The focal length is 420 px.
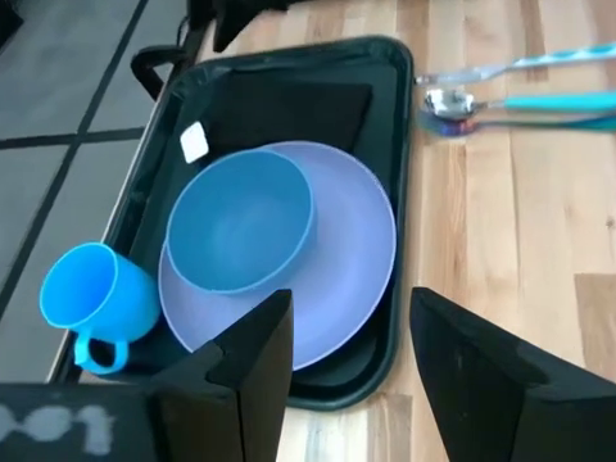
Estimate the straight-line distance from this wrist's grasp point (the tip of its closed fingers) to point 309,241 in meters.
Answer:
0.261

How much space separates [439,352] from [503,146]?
1.320 ft

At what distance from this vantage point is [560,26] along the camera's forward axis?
0.476 meters

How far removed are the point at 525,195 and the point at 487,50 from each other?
0.676 ft

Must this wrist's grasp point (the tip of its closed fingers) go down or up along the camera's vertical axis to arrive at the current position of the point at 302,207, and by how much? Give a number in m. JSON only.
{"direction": "up", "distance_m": 0.044}

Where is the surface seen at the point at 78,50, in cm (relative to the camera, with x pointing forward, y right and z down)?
(254.1, -139.0, -109.4)

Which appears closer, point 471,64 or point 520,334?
point 520,334

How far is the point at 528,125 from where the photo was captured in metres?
0.430

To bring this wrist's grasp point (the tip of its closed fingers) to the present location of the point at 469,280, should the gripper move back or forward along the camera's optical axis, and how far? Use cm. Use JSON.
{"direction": "forward", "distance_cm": 26.8}

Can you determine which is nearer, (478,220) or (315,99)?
(478,220)

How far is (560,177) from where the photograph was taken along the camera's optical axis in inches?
15.52

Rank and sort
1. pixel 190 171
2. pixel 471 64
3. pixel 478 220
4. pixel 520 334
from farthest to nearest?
pixel 190 171 → pixel 471 64 → pixel 478 220 → pixel 520 334

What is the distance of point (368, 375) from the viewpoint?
0.353m

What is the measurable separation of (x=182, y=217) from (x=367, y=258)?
0.187 m

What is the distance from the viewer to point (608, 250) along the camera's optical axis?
1.153ft

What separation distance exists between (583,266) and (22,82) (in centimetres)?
313.0

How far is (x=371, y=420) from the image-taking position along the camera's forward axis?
35.0 centimetres

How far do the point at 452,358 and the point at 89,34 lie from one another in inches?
123.64

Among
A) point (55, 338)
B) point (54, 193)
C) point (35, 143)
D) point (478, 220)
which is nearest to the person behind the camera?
point (478, 220)

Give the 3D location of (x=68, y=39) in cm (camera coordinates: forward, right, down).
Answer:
(265.1, -151.5, -121.5)

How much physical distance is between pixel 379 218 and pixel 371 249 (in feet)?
0.105

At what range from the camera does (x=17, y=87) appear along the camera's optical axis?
2563mm

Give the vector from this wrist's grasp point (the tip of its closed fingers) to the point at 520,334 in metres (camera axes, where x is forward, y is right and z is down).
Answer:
(0.235, 0.167, 0.067)

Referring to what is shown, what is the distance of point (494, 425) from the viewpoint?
6.6cm

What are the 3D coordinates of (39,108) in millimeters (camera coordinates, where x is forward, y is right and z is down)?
(2374, -1523, -694)

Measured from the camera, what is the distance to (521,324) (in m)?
0.348

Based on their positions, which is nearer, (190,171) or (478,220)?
(478,220)
